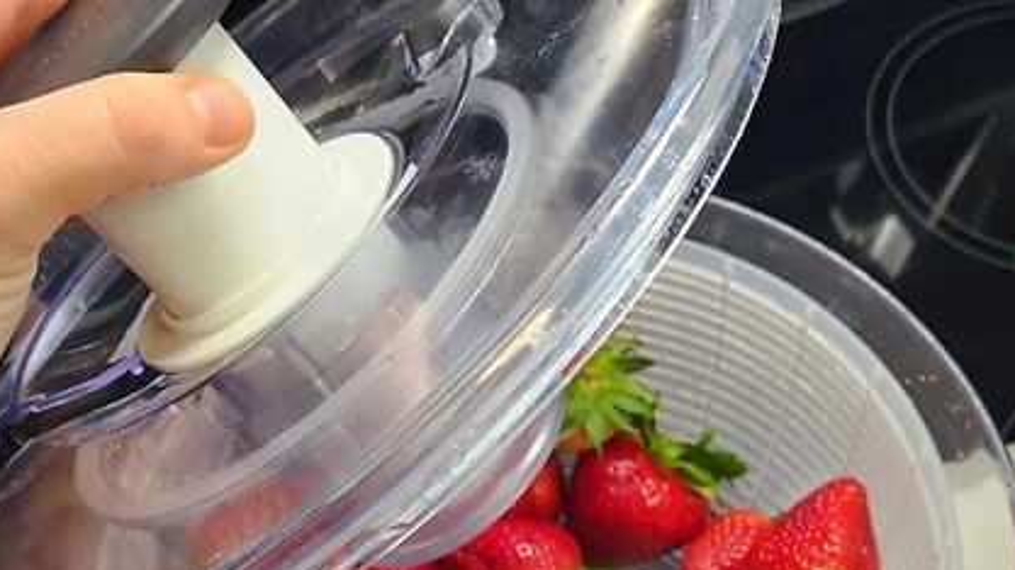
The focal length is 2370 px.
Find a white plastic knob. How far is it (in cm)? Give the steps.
Pixel: (244, 225)
Opposite edges: (142, 354), (312, 137)
Apparent size = sqrt((312 - 142)^2 + (354 - 137)^2) = 276 px
Real size: about 5.5 cm
Depth = focal length * real size / apparent size = 2370 * 5.5 / 276 = 47.2 cm
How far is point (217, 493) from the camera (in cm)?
48.0
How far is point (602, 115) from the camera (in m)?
0.480
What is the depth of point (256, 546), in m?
0.458
